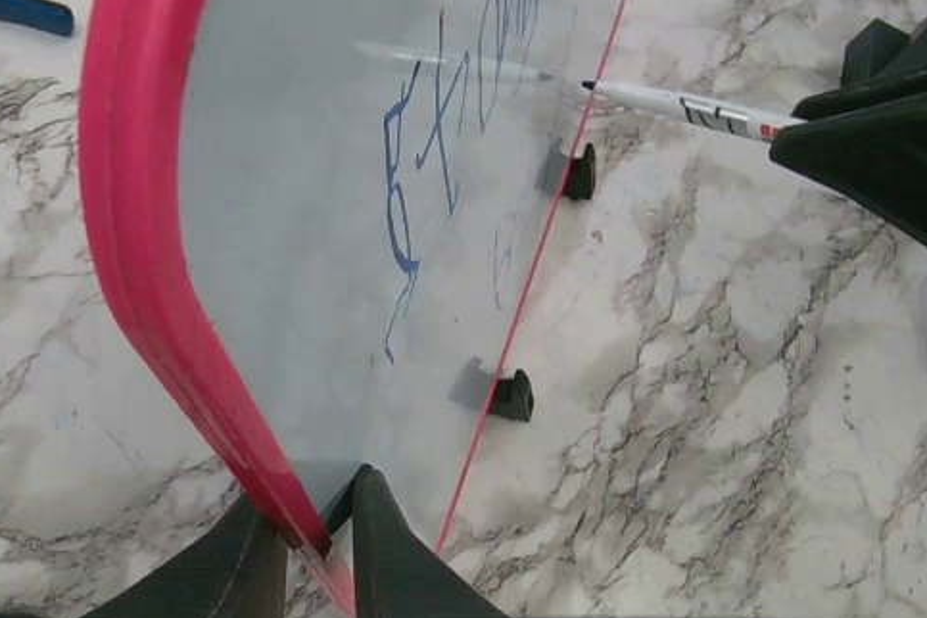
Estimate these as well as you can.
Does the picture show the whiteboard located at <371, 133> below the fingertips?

no

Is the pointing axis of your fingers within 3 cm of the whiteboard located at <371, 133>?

no

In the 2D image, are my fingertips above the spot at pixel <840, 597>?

yes

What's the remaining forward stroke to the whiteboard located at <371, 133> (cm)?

2.1 cm

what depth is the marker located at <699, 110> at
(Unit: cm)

26.8 cm

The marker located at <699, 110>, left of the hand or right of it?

right

